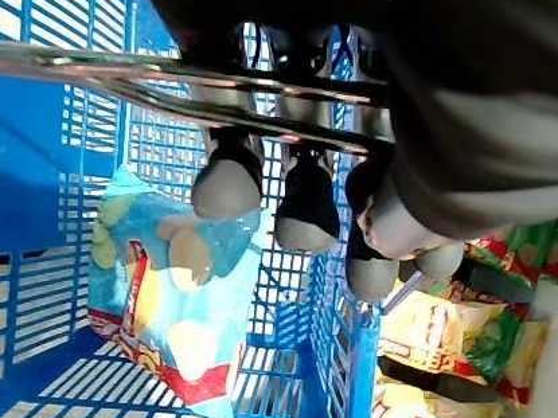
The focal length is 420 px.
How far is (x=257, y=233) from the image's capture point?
0.297m

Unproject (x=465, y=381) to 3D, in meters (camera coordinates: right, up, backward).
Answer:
(0.335, -0.308, -0.701)

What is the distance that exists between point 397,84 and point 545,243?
0.837m

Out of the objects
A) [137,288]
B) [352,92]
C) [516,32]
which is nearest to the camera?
[516,32]

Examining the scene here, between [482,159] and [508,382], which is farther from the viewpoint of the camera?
[508,382]

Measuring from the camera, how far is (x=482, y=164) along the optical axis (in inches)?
2.44

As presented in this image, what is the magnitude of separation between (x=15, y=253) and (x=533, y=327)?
29.83 inches

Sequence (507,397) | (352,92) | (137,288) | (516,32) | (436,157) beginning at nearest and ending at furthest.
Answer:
(516,32), (436,157), (352,92), (137,288), (507,397)

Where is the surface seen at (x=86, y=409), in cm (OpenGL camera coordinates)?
(-13.3, -13.9, -28.8)

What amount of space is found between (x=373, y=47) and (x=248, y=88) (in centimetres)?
3.1

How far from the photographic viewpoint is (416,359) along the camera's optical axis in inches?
27.49

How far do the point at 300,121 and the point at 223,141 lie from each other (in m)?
0.023

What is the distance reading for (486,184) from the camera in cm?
6.6

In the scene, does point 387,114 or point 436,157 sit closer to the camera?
point 436,157

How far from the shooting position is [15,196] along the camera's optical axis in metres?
0.297

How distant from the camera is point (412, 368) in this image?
739 mm

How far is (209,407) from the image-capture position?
25.5 centimetres

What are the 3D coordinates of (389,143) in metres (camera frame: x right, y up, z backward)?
(0.032, 0.019, -0.122)

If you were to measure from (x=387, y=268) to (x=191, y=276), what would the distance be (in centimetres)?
18.1

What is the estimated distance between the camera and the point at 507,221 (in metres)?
0.072

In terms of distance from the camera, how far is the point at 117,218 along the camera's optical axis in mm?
314

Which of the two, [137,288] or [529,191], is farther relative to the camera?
[137,288]
